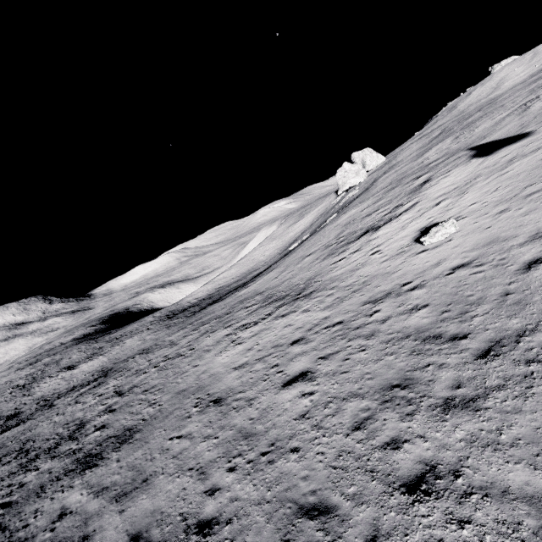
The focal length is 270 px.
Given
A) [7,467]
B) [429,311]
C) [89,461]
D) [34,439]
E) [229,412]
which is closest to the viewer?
[429,311]

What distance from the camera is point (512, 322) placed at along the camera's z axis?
8.02 metres

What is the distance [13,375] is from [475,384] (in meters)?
89.9

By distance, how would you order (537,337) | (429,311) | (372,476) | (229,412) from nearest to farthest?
(372,476), (537,337), (429,311), (229,412)

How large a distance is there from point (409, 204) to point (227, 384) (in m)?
19.9

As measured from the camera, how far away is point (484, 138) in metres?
25.6

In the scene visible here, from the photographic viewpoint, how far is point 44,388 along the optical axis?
43656 millimetres

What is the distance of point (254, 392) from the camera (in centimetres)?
1233

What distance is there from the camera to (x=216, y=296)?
52250 mm

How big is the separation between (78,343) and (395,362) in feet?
292

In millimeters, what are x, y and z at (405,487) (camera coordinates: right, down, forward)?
(2896, 4669, 5848)

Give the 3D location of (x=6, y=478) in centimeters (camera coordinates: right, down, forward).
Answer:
(-1706, 1335, 1747)

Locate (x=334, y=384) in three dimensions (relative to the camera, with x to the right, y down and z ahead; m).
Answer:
(2.33, 4.15, 9.87)

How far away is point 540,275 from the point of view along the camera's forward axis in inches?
351

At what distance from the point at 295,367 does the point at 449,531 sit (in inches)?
304

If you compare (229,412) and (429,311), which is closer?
(429,311)

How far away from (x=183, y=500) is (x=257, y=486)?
9.51 feet

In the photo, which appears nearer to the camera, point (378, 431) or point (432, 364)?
point (378, 431)

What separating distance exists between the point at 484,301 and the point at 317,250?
20037 millimetres

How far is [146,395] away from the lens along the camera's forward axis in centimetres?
1902

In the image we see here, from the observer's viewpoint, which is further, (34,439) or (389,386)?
(34,439)

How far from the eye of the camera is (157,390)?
1883 centimetres

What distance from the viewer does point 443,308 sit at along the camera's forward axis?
33.5 feet
